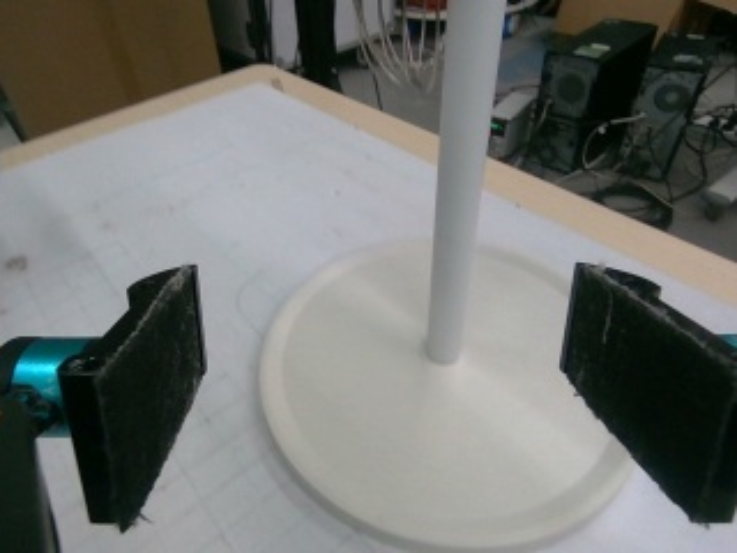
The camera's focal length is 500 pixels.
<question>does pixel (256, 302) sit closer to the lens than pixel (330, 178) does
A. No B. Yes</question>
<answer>B</answer>
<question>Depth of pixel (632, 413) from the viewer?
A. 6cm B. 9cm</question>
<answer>B</answer>
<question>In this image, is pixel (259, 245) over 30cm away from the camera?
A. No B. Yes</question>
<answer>B</answer>
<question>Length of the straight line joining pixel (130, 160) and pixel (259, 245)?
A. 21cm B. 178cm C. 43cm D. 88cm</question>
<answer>A</answer>
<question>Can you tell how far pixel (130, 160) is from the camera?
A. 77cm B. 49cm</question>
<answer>B</answer>
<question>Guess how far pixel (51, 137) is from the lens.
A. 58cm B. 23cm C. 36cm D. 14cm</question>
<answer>A</answer>
